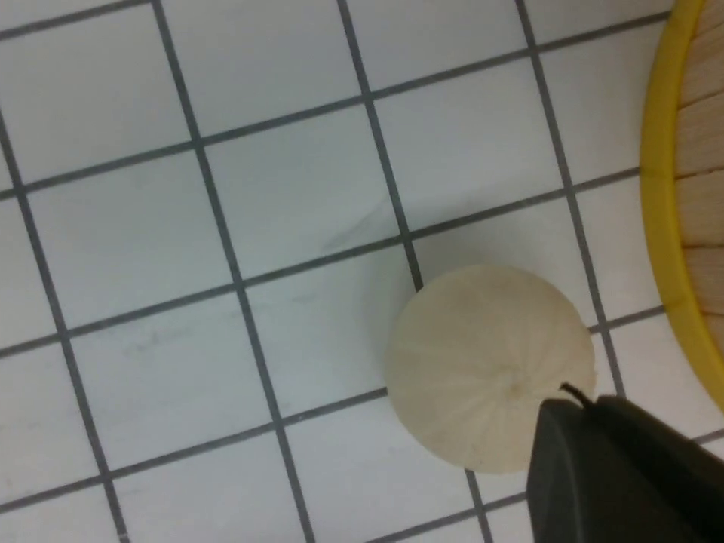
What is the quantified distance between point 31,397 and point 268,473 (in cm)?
6.6

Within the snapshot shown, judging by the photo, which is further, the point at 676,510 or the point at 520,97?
the point at 520,97

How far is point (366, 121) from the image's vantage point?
18.7 centimetres

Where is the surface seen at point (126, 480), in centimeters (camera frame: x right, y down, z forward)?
(-6.3, 5.6, 17.9)

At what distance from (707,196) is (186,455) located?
148 millimetres

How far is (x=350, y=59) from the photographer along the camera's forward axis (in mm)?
186

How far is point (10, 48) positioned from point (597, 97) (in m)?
0.16

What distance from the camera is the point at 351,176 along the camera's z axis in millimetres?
187

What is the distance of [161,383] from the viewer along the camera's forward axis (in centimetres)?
18.1

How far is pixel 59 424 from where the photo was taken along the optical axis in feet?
0.58

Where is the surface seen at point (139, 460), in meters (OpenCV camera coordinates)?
(-0.060, 0.051, 0.180)

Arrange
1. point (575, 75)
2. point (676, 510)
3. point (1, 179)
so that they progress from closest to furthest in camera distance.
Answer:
point (676, 510)
point (1, 179)
point (575, 75)

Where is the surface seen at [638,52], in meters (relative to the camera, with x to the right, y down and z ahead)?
(0.077, -0.061, 0.197)

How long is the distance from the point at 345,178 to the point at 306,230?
0.058 feet

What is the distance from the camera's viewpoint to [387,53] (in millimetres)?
187

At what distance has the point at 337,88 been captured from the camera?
0.19 m

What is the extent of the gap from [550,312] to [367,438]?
0.06m

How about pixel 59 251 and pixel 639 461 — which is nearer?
pixel 639 461

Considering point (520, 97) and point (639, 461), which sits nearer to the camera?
point (639, 461)

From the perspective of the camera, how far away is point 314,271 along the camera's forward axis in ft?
0.61

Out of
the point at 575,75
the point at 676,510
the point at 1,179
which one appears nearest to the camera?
the point at 676,510

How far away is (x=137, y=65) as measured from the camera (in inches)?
7.00

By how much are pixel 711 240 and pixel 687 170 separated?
0.062 ft
